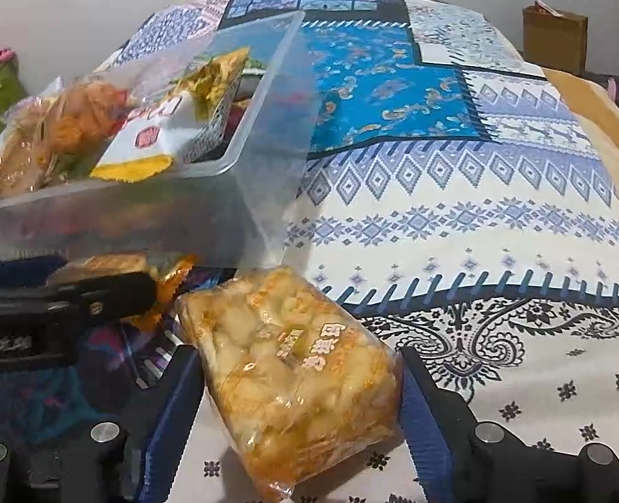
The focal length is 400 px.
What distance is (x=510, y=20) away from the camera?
1114mm

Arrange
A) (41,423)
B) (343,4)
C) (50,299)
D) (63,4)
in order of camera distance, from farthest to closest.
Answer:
(63,4), (343,4), (41,423), (50,299)

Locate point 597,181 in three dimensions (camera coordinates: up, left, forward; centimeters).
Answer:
(4.3, -17.3, 19.0)

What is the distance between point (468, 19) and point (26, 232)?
513mm

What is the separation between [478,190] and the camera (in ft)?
0.622

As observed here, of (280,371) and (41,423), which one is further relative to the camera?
(41,423)

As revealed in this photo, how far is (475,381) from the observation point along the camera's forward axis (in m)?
0.115

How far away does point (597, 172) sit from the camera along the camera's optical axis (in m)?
0.195

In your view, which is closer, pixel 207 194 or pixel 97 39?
pixel 207 194

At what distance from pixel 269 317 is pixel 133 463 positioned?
0.053 metres

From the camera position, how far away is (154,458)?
65 millimetres

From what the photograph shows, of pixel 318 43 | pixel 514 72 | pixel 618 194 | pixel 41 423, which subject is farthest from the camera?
pixel 318 43

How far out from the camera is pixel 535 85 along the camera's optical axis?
0.270 metres

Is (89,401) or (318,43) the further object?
(318,43)

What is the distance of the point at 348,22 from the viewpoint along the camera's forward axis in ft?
1.308

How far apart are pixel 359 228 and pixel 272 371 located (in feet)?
0.402

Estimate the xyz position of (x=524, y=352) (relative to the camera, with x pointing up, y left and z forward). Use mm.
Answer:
(-35, -76, 122)

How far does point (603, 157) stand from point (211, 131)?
9.54 inches

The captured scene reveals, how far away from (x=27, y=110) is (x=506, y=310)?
29.7 cm

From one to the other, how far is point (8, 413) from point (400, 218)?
0.235m

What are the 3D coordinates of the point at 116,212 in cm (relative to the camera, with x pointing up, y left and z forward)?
(1.9, 9.2, 17.4)

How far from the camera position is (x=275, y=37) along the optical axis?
0.785 ft

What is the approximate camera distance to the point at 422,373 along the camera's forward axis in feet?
0.301
